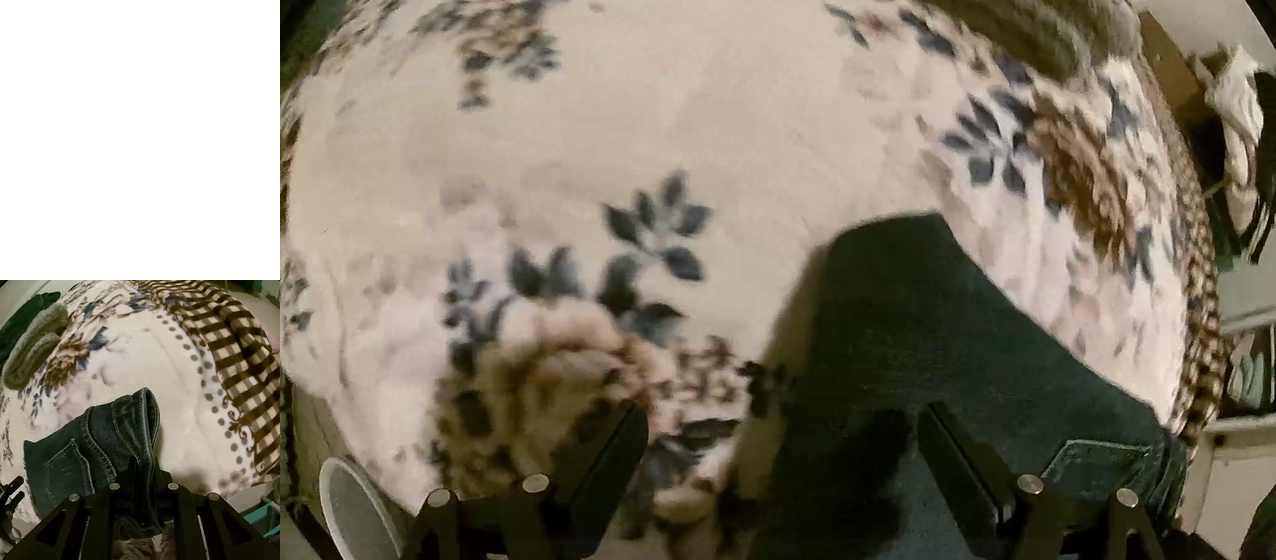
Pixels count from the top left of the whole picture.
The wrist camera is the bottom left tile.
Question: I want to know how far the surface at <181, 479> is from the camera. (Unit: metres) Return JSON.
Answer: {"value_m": 0.140}

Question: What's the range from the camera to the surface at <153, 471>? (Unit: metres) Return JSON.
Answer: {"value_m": 0.089}

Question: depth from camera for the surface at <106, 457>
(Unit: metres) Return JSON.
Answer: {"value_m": 0.122}

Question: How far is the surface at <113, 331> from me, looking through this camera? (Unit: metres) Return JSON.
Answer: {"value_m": 0.212}

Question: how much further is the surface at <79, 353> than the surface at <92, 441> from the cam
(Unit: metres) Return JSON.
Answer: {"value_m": 0.100}

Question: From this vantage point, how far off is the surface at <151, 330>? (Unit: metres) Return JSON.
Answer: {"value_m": 0.188}

